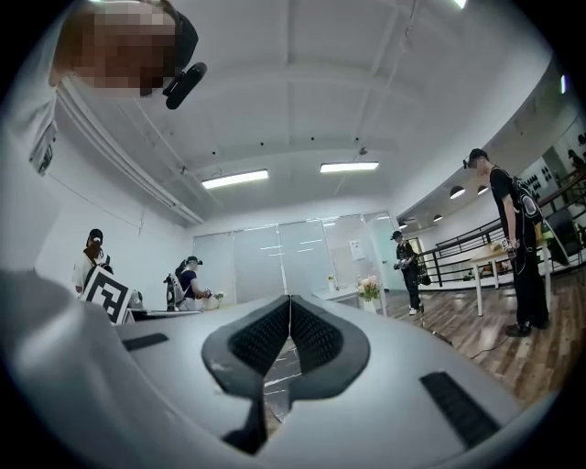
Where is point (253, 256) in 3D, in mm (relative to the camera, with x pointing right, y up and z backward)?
(-896, -607, -3015)

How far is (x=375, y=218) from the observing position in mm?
3404

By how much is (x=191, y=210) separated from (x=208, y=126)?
2238mm

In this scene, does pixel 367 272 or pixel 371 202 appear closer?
pixel 367 272

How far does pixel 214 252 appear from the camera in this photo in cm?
302.2

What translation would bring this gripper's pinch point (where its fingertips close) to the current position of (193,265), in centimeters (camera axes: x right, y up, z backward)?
(-143.1, -45.7, -161.1)

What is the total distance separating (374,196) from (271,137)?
10.292ft

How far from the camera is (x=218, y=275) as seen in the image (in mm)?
2838

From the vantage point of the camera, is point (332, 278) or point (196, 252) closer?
point (332, 278)

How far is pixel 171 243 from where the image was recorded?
256.1 centimetres

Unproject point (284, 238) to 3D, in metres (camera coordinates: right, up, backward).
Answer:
(-0.198, -0.198, -3.172)

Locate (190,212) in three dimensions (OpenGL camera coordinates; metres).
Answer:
(-2.358, 0.417, -2.756)

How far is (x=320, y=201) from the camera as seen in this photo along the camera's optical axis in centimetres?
351.5

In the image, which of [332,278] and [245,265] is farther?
[245,265]

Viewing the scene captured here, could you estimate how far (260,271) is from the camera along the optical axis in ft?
9.55

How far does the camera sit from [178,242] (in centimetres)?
278.8

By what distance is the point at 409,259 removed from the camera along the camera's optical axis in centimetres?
213.2

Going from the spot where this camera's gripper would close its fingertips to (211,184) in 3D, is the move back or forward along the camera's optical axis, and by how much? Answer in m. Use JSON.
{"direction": "forward", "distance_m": 2.126}

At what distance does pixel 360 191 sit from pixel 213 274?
4375mm

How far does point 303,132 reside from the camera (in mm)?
2492

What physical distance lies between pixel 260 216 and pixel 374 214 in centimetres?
302.3

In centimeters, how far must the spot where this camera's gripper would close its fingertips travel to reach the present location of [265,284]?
299.1

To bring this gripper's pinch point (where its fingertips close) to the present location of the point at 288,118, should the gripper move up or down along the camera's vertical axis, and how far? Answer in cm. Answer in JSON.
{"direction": "up", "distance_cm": 214.1}

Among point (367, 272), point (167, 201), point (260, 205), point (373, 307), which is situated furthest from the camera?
point (260, 205)

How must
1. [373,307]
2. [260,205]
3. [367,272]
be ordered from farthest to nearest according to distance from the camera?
[260,205]
[367,272]
[373,307]

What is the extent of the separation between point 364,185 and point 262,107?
3325 mm

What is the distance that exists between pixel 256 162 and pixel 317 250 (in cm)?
238.5
